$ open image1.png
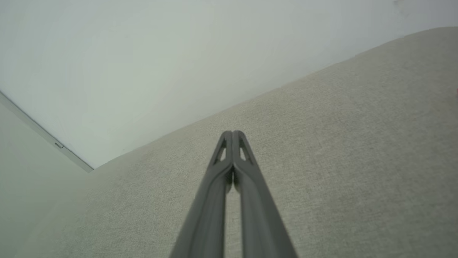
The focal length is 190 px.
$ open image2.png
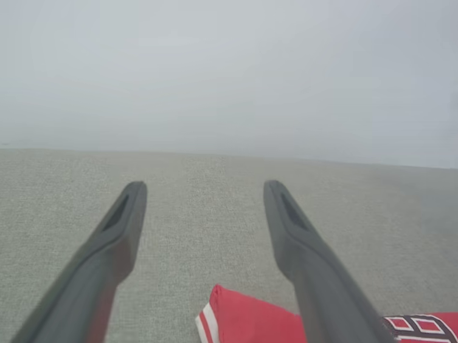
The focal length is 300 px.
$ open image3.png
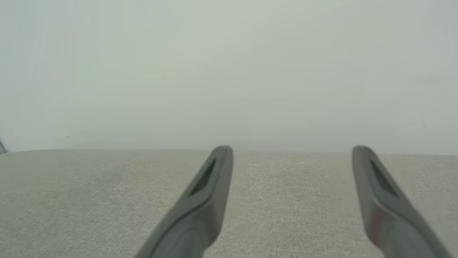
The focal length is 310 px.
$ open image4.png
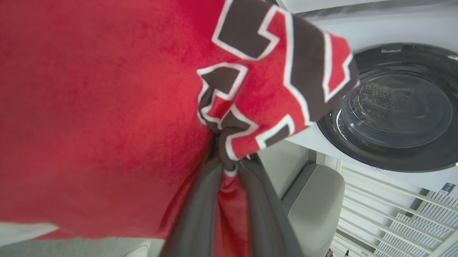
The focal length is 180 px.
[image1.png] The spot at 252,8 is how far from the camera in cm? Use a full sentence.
Relative to the camera, the spot at 252,8 sits at a depth of 51.4 cm.
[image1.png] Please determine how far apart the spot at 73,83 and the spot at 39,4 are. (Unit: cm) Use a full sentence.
As the crow flies, the spot at 73,83 to the spot at 39,4 is 26.5 cm.
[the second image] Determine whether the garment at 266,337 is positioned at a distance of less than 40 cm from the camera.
yes
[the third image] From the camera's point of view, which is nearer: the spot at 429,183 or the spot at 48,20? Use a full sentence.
Of the spot at 429,183 and the spot at 48,20, the lower depth value goes to the spot at 429,183.
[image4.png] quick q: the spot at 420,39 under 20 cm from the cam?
no
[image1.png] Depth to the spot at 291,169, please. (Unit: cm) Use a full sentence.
Seen from the camera, the spot at 291,169 lies at a depth of 22.6 cm.
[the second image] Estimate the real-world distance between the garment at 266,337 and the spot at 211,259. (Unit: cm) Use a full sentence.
The distance from the garment at 266,337 to the spot at 211,259 is 9.4 cm.
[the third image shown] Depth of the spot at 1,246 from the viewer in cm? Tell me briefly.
The spot at 1,246 is at a depth of 38.8 cm.
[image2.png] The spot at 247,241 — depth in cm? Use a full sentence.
Judging by eye, the spot at 247,241 is 32.1 cm from the camera.
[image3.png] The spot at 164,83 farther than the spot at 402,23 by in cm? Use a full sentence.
With the spot at 402,23 set to zero depth, the spot at 164,83 sits at 23.5 cm.
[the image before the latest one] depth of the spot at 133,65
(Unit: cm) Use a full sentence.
The distance from the camera to the spot at 133,65 is 75.8 cm.
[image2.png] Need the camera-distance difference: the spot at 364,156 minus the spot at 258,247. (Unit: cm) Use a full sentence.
The spot at 364,156 is more remote from the camera than the spot at 258,247 by 49.6 cm.
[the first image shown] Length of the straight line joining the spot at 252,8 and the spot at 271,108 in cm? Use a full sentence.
The vector from the spot at 252,8 to the spot at 271,108 has a length of 33.3 cm.
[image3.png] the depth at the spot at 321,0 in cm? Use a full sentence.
The spot at 321,0 has a depth from the camera of 55.0 cm.
